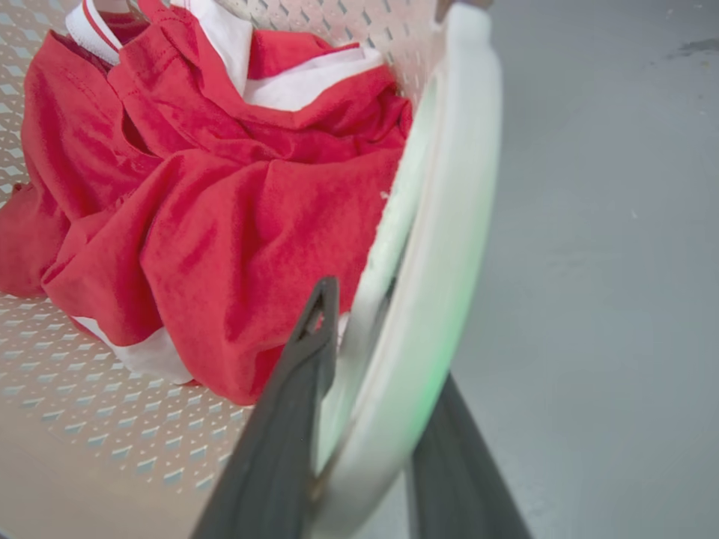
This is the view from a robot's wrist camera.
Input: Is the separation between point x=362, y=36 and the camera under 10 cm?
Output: Nope.
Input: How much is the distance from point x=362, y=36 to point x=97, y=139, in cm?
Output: 16.0 cm.
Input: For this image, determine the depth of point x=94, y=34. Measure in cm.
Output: 20.2 cm.
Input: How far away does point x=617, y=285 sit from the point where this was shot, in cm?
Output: 21.8 cm.
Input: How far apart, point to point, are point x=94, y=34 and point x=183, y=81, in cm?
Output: 6.5 cm.
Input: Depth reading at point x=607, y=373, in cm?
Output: 21.9 cm.
